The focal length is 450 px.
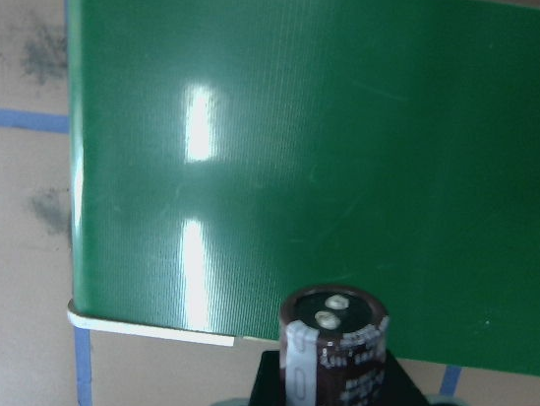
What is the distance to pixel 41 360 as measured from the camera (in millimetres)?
313

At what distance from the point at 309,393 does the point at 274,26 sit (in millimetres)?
128

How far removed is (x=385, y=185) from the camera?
186mm

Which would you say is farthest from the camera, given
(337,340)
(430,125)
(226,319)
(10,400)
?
(10,400)

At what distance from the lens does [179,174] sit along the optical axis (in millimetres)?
191

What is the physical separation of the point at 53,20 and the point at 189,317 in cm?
17.0

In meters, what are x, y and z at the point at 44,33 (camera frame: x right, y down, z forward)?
(-0.119, -0.090, 0.247)

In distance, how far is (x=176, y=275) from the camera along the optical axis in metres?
0.20

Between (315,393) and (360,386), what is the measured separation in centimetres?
1.2

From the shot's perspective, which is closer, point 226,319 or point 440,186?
point 440,186

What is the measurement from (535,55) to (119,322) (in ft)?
0.67

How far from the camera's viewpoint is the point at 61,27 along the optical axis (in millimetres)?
245

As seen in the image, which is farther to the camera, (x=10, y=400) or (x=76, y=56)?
(x=10, y=400)

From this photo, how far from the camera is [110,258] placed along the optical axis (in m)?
0.20

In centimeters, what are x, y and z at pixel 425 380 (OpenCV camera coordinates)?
(10.1, 11.6, 29.1)

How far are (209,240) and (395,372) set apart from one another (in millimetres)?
97

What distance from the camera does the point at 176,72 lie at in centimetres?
17.9

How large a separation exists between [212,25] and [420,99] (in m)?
0.08

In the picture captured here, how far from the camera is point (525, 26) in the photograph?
0.535ft

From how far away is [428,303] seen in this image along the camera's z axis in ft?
0.65

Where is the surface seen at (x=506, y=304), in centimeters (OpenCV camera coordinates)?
(10.4, 4.5, 19.6)

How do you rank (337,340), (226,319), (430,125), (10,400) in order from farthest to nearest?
1. (10,400)
2. (226,319)
3. (430,125)
4. (337,340)
